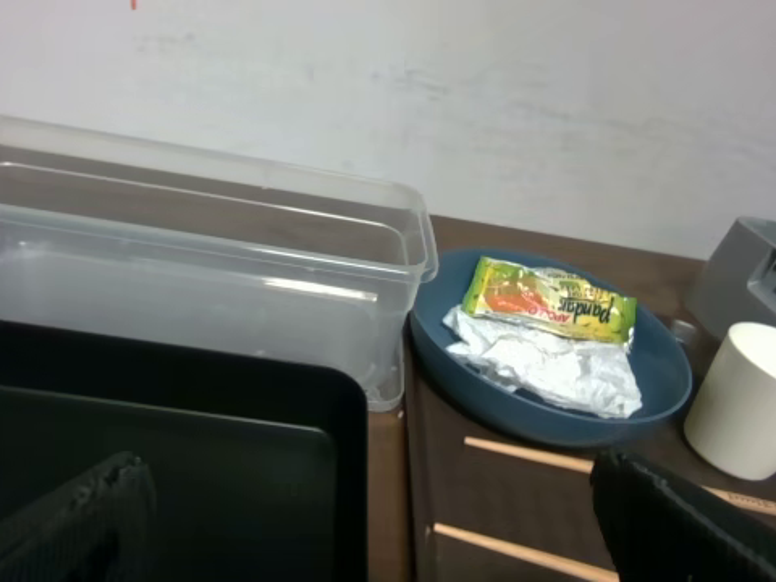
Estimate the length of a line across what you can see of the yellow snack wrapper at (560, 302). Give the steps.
Real span ≈ 13.1 cm
Opposite edges: (472, 282), (635, 320)
Apparent span = √((635 - 472)² + (320 - 282)²) = 167 px
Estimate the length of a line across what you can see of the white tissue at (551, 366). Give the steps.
Real span ≈ 12.5 cm
Opposite edges: (456, 344), (635, 386)
Apparent span = √((635 - 456)² + (386 - 344)²) = 184 px
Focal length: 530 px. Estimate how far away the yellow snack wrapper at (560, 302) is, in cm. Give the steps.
Depth = focal length × real span / apparent span = 530 × 13.1 / 167 = 41.6 cm
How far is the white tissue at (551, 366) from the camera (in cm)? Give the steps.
Depth = focal length × real span / apparent span = 530 × 12.5 / 184 = 36.0 cm
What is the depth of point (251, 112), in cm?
57.5
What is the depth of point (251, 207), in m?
0.405
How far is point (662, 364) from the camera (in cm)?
38.2
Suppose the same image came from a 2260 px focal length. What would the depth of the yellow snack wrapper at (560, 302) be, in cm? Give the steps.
Depth = focal length × real span / apparent span = 2260 × 13.1 / 167 = 177.3 cm
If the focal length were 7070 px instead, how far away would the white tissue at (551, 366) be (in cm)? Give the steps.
Depth = focal length × real span / apparent span = 7070 × 12.5 / 184 = 480.3 cm
